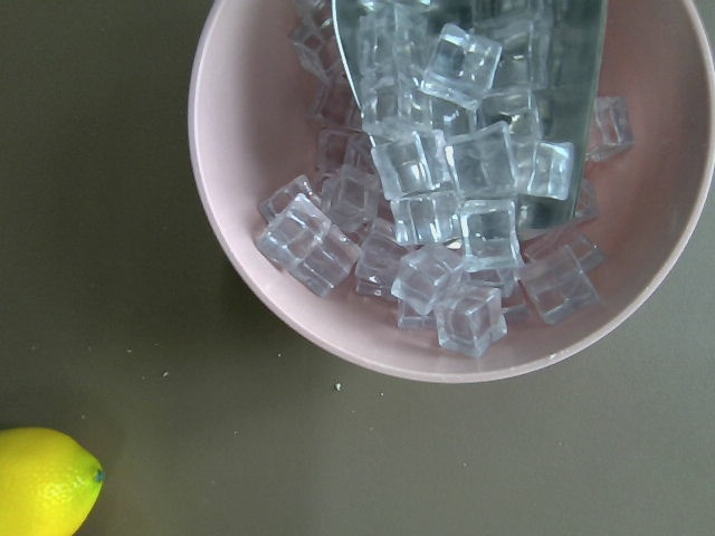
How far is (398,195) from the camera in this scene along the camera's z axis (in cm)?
20.9

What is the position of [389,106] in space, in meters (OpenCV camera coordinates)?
(0.012, -0.063, 0.205)

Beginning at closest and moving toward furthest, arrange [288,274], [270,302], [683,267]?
[270,302] → [288,274] → [683,267]

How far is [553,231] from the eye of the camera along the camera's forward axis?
0.737 ft

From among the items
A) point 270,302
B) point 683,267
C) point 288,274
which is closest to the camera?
point 270,302

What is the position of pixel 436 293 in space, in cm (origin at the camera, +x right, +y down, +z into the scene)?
(3.2, 1.1, 21.4)

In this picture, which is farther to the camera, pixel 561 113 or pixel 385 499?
pixel 385 499

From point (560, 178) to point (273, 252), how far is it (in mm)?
121

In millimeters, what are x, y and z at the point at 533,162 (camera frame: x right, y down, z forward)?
(67, -40, 199)

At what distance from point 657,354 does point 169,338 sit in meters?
0.28

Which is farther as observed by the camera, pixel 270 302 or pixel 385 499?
pixel 385 499

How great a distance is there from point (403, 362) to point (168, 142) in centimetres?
19.1

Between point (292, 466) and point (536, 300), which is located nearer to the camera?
point (536, 300)

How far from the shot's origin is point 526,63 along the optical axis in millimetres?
203

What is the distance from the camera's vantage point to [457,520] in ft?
0.97

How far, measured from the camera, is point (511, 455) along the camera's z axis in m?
0.29

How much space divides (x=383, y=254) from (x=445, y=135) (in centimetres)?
5.8

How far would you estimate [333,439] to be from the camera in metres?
0.30

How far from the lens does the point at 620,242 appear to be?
0.23m

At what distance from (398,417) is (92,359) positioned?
17.9 centimetres

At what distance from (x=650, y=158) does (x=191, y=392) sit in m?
0.26

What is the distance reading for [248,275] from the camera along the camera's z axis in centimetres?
19.7

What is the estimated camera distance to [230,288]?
0.972 feet
